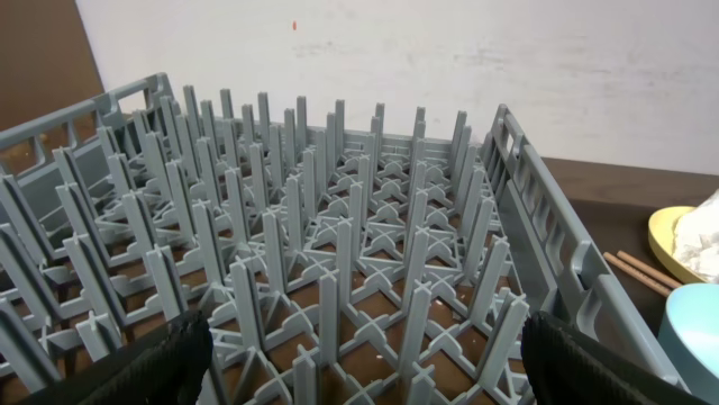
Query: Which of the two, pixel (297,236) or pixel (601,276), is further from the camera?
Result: pixel (297,236)
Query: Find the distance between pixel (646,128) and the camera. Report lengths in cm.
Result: 54.5 cm
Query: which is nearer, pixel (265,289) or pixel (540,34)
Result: pixel (265,289)
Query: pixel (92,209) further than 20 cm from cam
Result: yes
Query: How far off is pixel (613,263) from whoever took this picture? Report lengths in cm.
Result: 36.2 cm
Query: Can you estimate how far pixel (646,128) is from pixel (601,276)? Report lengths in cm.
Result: 47.1 cm
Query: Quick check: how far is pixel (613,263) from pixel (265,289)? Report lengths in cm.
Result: 33.7 cm
